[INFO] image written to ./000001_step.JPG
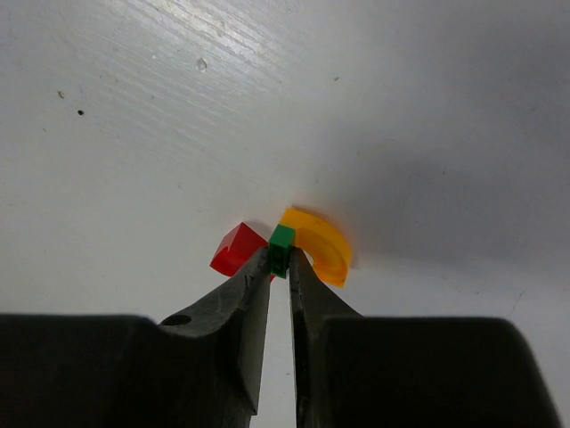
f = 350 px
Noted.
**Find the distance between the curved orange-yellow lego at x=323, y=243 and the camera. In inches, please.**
Roughly 5.8 inches.

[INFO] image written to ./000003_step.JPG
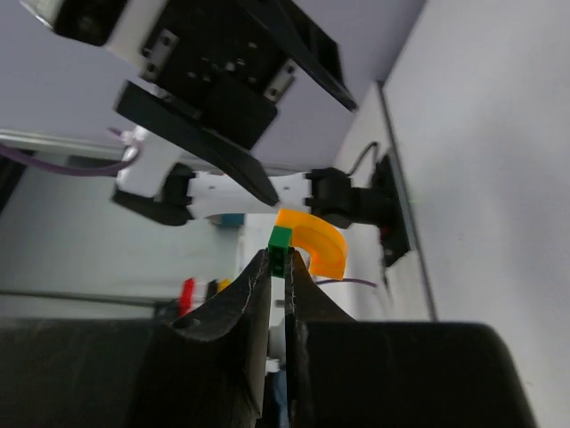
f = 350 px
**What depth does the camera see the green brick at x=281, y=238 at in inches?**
Roughly 5.4 inches.

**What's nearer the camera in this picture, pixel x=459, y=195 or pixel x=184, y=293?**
Pixel x=459, y=195.

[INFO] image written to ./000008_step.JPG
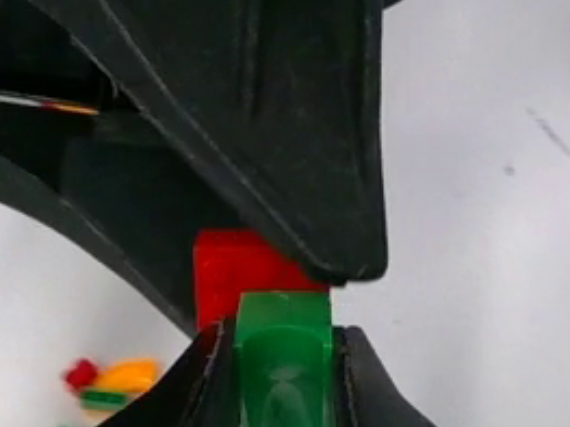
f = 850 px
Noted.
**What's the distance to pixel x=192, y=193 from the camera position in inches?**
Roughly 7.7 inches.

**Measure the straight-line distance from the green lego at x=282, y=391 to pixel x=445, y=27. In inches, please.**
Roughly 21.7 inches.

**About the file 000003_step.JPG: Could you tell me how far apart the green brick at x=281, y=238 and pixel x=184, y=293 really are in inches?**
Roughly 106.4 inches.

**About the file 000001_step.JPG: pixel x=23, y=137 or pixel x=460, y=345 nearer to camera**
Pixel x=460, y=345.

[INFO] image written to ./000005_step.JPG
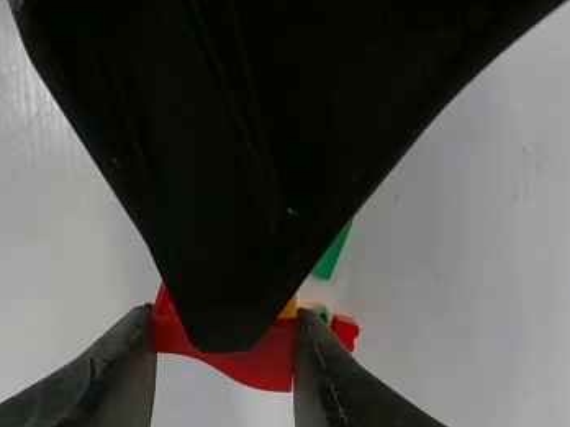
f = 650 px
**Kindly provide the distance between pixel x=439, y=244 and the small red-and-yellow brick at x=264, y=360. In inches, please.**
Roughly 7.7 inches.

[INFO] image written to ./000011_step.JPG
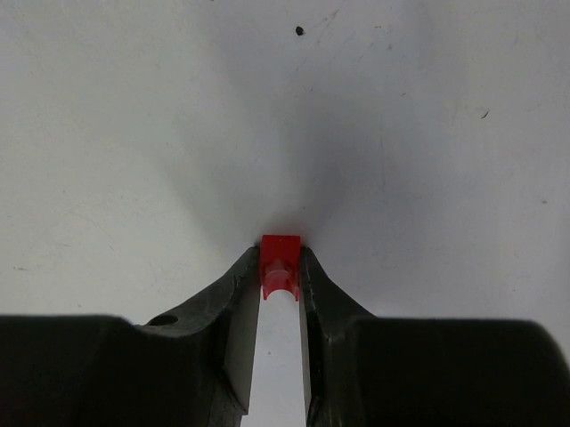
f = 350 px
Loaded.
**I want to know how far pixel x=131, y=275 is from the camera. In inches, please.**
Roughly 6.6 inches.

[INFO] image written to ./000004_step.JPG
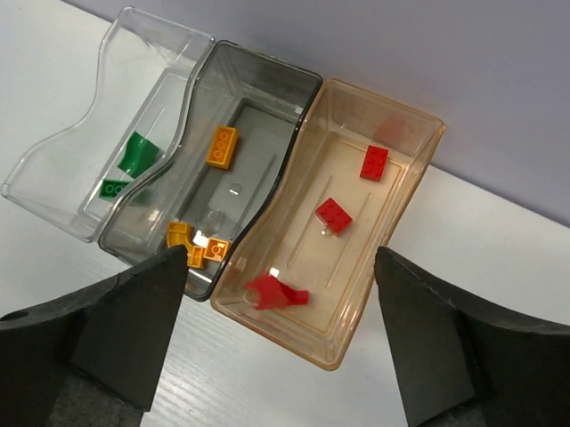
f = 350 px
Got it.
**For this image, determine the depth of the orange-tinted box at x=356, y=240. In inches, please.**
Roughly 10.3 inches.

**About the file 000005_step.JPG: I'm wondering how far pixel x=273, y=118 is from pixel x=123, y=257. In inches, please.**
Roughly 8.9 inches.

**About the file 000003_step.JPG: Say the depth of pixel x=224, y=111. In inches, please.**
Roughly 10.0 inches.

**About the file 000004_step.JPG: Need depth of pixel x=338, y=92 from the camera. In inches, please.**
Roughly 9.0 inches.

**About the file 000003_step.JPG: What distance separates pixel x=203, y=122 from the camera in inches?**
Roughly 10.0 inches.

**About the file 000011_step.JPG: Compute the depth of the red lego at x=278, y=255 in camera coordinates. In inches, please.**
Roughly 5.4 inches.

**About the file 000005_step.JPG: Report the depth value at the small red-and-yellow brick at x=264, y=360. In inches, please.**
Roughly 5.5 inches.

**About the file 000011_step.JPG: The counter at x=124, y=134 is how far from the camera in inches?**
Roughly 4.7 inches.

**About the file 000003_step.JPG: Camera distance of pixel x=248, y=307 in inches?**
Roughly 3.3 inches.

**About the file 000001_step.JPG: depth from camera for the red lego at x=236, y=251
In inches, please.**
Roughly 6.0 inches.

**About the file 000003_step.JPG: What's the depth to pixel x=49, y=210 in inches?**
Roughly 106.0 inches.

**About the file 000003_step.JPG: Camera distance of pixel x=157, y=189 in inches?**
Roughly 20.2 inches.

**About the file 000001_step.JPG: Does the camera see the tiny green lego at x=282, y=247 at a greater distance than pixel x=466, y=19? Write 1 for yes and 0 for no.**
1

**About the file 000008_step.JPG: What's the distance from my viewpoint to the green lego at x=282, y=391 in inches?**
Roughly 4.3 inches.

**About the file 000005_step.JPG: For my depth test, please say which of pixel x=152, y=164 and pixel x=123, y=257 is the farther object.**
Pixel x=123, y=257.

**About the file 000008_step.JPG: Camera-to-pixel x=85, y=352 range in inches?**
Roughly 18.1 inches.

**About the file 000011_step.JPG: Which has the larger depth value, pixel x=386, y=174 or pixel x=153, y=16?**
Pixel x=386, y=174.

